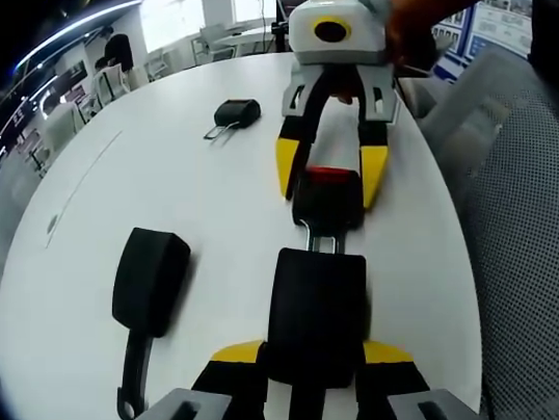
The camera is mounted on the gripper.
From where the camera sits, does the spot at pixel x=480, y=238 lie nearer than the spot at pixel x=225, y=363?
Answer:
No
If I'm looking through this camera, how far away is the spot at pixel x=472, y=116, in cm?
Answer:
16.7 cm
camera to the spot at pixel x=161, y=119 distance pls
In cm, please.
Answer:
35.2 cm
